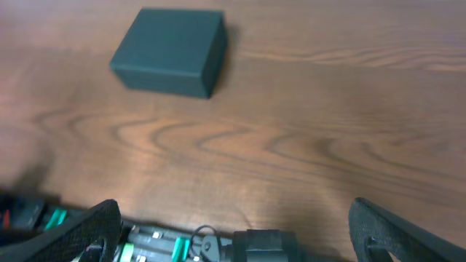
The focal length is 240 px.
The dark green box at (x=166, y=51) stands 8 cm high.
